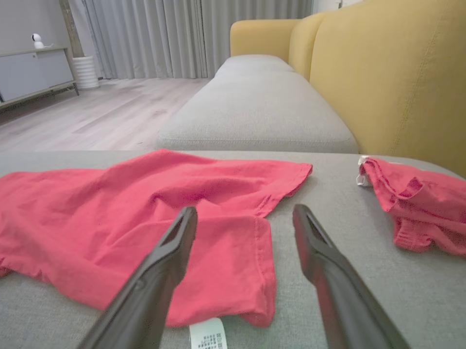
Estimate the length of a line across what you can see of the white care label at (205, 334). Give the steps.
Physical size ≈ 2.5 cm
Edge pixels: (190, 335), (224, 333)
Size in pixels = √((224 - 190)² + (335 - 333)²) = 34 px
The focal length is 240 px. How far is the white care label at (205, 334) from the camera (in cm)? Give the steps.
Distance from the camera = focal length × physical size / size in pixels = 240 × 2.5 / 34 = 17.6 cm
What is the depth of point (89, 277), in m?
0.192
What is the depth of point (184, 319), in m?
0.175
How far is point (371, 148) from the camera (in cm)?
61.6
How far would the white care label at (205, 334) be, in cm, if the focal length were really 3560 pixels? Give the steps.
Distance from the camera = focal length × physical size / size in pixels = 3560 × 2.5 / 34 = 261.8 cm
